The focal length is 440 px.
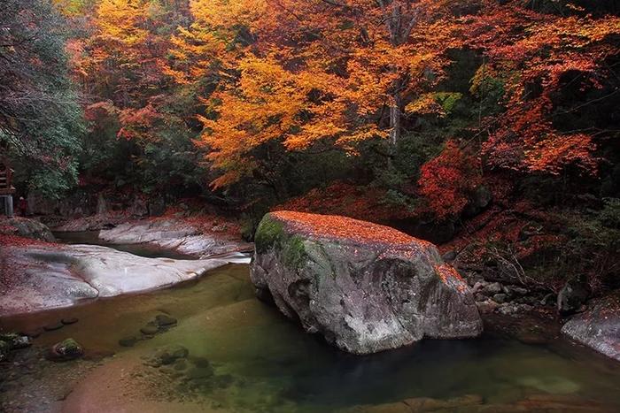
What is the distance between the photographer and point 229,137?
14898mm

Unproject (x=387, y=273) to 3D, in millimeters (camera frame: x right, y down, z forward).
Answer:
(1524, 1324, 8617)

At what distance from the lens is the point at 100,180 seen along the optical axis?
27.9 meters

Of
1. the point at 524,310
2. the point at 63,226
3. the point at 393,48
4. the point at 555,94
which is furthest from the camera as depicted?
the point at 63,226

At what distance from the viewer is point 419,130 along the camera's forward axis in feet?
57.3

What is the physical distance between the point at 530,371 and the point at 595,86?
6487 millimetres

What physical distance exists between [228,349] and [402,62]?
9.46 metres

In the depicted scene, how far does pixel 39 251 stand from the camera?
42.4 ft

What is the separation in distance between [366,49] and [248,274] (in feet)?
25.9

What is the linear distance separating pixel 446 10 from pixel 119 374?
15.4m

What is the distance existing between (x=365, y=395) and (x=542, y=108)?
9084 millimetres

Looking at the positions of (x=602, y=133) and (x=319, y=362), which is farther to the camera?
(x=602, y=133)

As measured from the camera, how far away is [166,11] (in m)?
28.4

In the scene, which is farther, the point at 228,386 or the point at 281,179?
the point at 281,179

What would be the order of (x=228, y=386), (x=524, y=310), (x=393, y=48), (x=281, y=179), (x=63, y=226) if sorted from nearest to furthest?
(x=228, y=386), (x=524, y=310), (x=393, y=48), (x=281, y=179), (x=63, y=226)

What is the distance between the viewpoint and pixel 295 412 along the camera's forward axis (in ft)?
20.3

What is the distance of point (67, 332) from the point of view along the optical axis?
8977mm

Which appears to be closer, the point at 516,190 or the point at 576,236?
the point at 576,236

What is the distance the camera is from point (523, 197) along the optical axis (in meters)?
13.0

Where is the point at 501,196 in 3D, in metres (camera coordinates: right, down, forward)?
(5.82, -0.30, 13.29)

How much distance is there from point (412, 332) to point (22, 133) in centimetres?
983

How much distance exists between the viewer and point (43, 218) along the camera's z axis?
2745 centimetres

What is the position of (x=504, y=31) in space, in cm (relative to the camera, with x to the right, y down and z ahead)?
(534, -482, 1204)
